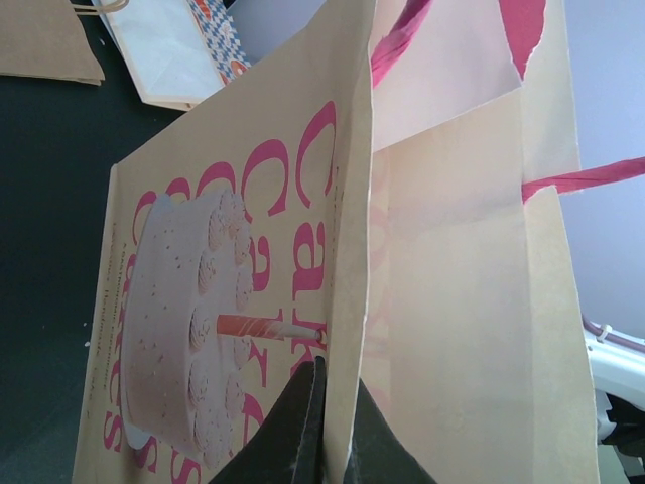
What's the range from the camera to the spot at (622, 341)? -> Looks like 37.7 centimetres.
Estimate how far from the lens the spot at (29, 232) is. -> Somewhere near 33.4 centimetres.
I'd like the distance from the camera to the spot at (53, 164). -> Depth: 37.6 centimetres.
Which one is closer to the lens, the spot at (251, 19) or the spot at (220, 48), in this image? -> The nearer one is the spot at (220, 48).
